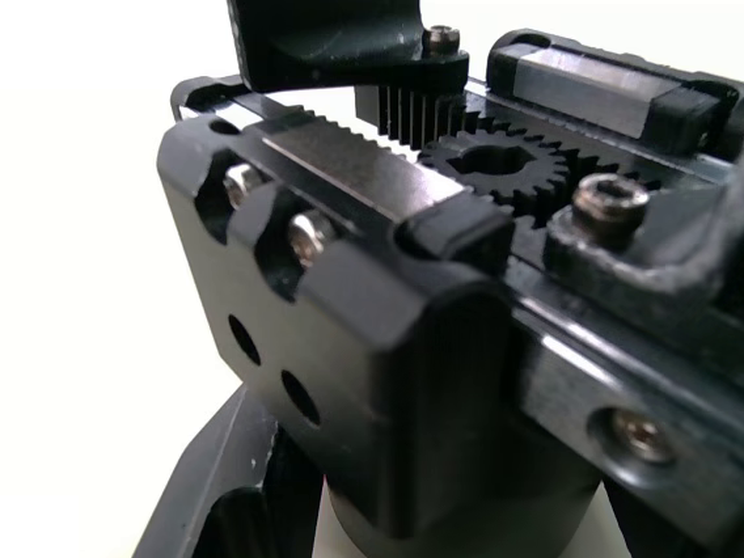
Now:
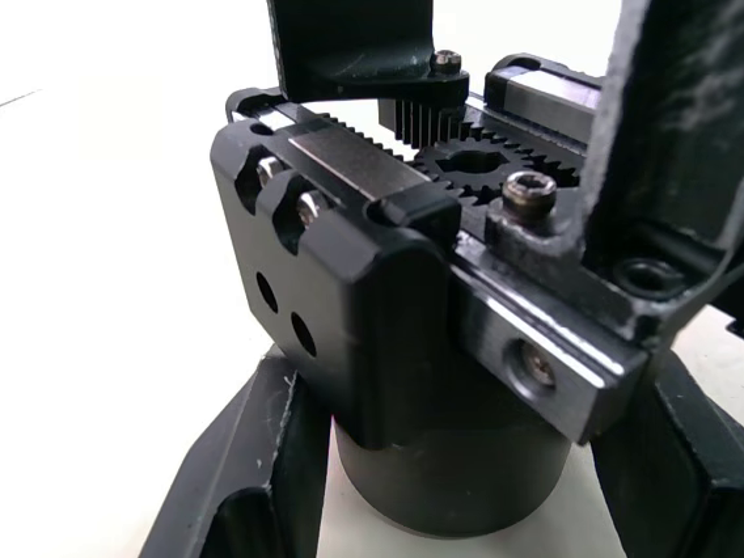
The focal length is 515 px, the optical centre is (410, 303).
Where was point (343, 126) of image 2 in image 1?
[325, 120]
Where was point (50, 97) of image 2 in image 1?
out of view
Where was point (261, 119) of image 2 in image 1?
[219, 115]
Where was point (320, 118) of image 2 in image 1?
[295, 111]
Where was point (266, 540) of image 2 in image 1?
on the gripper
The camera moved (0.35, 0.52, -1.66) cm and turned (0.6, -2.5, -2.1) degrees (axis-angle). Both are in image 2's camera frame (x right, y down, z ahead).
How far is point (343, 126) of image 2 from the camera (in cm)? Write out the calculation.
In image 1: (325, 120)
Lens distortion: small
Without the rotation = (325, 120) rotated by (-0.6, 2.5, 2.1) degrees = (355, 125)
Shift in x = 355 - 343 = 12 px
Pixels from centre = 355 - 410 = -55 px
Depth = (focal length × move right - pixels from centre × move ahead) / shift = (515 × 0.35 - (-55) × (-1.66)) / 12 = (180.25 - 91.3) / 12 = 88.95 / 12 = 7.4 cm
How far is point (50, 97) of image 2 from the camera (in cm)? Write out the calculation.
In image 1: out of view, so can't triangulate
Depth ≈ 23.2 cm
